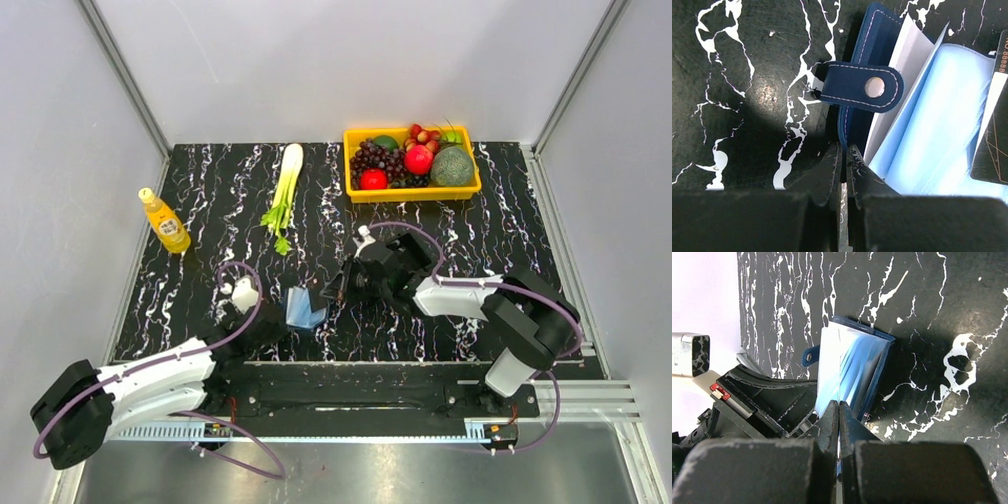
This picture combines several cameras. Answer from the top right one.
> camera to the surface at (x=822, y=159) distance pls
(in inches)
The depth is 4.5 in.
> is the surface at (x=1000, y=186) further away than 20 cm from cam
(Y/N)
N
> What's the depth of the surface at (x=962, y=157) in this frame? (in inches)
The camera is 5.7 in from the surface at (x=962, y=157).
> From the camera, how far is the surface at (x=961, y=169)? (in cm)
Approximately 14.5 cm.
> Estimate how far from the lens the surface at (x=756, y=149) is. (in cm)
Around 13.1 cm.
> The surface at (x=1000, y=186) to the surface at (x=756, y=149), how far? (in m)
roughly 0.143 m
